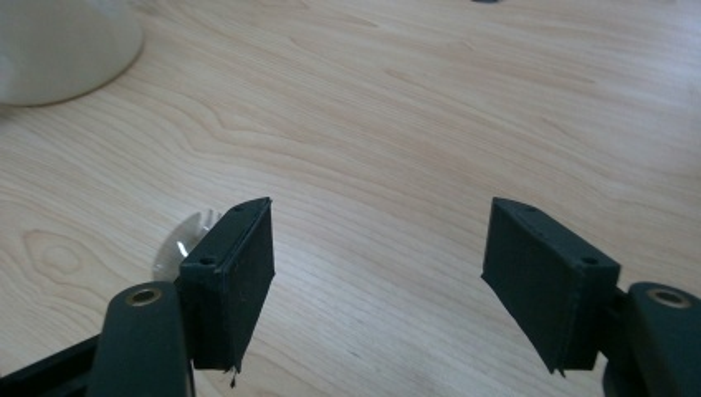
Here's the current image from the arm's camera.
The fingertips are 7.6 cm off the tabletop.
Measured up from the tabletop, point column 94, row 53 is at 2.6 cm.
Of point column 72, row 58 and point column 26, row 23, point column 72, row 58 is lower.
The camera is 17.2 cm above the tabletop.
